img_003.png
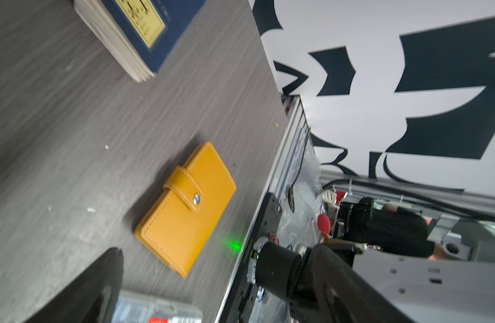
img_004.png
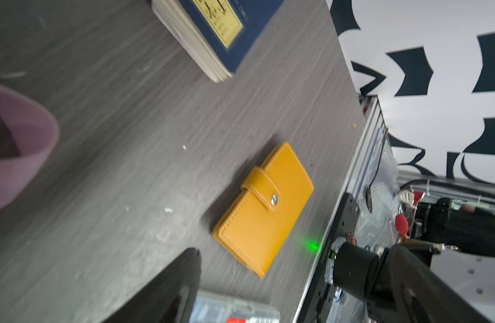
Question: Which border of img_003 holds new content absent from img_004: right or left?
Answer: Right.

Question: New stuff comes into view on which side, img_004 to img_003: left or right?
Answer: Right.

